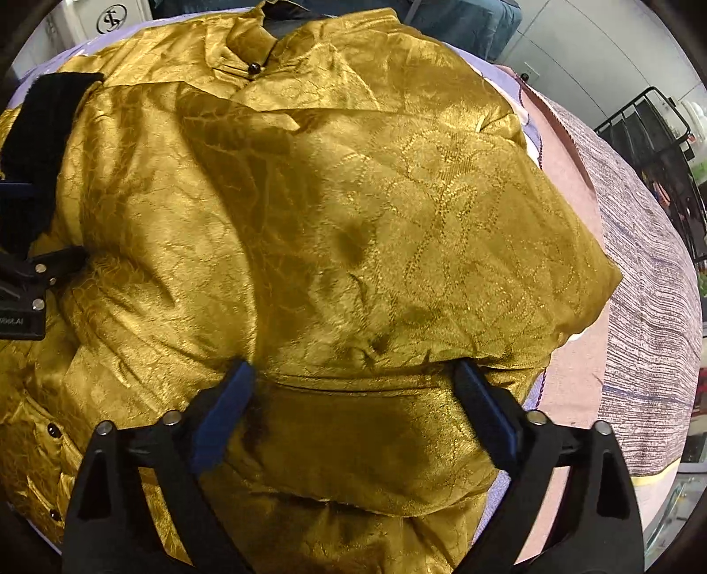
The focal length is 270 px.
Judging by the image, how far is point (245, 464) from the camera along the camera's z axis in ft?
0.30

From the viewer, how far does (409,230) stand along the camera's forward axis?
89 millimetres

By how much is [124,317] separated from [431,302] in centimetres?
13.0

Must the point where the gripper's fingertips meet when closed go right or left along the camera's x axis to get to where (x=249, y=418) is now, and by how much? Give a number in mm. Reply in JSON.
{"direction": "left", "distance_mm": 44}

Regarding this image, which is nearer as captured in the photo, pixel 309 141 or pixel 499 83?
pixel 309 141

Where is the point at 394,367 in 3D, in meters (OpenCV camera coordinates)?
(0.015, 0.029, 0.094)

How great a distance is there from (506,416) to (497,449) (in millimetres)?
11

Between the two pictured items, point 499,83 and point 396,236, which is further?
point 499,83

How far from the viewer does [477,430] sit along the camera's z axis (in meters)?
0.08

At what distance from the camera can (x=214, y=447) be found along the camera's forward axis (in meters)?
0.07

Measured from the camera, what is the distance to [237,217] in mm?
100

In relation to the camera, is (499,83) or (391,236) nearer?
(391,236)

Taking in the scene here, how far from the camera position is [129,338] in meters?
0.09

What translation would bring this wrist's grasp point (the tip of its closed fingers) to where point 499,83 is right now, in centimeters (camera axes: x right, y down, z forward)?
(14.5, -23.9, 5.5)

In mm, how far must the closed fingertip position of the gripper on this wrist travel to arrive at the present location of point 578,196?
219

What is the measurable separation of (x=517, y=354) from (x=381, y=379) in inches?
2.05

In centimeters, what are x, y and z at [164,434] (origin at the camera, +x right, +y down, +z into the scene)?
(-5.4, 4.3, 5.6)

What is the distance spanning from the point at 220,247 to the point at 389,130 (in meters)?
0.08

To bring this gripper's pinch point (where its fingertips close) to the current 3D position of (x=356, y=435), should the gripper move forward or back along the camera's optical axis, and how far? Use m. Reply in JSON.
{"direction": "back", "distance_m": 0.039}

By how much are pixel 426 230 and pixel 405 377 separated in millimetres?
53

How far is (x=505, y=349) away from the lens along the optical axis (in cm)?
8.6

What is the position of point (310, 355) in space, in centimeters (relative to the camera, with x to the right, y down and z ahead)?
(-1.5, 2.5, 9.6)

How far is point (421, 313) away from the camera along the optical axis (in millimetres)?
89

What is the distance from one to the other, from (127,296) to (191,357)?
0.04 metres

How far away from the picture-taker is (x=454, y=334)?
8.9 cm
